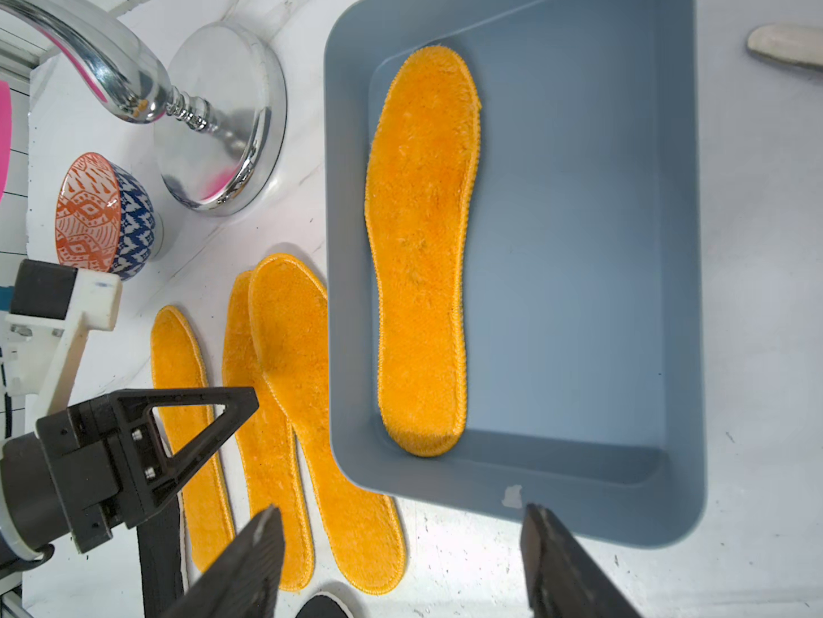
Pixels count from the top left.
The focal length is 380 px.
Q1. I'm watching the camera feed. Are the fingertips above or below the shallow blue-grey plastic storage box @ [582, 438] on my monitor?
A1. In the frame, the fingertips are below the shallow blue-grey plastic storage box @ [582, 438].

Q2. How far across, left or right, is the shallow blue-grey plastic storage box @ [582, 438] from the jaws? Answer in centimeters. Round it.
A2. Just about 10cm right.

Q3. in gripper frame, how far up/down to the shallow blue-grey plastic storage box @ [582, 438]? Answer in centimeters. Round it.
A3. It's 6cm down in the gripper's frame.

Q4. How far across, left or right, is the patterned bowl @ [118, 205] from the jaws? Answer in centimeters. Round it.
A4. Just about 24cm left.

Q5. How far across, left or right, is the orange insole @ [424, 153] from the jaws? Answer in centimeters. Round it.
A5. Just about 1cm right.

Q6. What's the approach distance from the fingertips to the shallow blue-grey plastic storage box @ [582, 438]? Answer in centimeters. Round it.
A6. Approximately 9cm.

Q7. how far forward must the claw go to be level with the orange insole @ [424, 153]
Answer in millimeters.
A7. 189mm ahead.

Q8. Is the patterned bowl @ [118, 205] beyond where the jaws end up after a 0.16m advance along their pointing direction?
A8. yes

